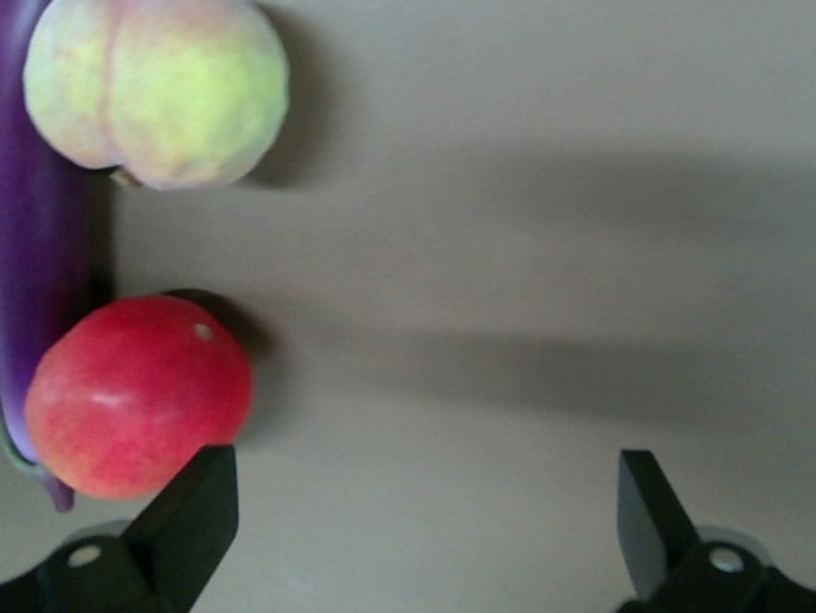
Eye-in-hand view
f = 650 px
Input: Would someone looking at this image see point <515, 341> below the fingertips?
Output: Nope.
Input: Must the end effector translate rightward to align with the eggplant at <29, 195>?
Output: Nope.
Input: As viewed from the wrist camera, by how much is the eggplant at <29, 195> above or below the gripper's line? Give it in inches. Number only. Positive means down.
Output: -2.4
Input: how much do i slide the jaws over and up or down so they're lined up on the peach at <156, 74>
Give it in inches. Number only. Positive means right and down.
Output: -3.3, -4.0
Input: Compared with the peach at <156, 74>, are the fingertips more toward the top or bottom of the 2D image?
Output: Bottom.
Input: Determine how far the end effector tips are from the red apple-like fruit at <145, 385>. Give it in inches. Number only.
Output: 5.2
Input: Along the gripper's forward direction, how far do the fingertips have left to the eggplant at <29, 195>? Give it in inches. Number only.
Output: 3.6
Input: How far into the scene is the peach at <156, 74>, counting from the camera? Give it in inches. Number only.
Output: 7.6
